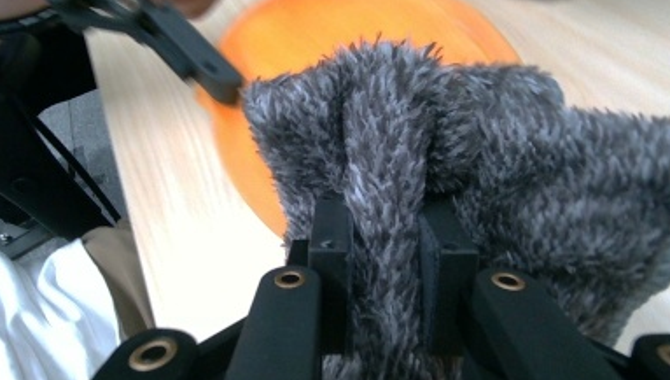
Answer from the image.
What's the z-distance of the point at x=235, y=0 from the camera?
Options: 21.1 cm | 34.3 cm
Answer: 34.3 cm
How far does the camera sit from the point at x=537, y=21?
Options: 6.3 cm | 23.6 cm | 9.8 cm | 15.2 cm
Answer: 23.6 cm
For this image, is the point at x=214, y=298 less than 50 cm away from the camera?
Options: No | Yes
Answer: Yes
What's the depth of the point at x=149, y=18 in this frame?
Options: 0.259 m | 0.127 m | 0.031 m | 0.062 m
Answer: 0.127 m
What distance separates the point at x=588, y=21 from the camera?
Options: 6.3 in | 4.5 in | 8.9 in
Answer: 8.9 in
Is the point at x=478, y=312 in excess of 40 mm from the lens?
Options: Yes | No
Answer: Yes
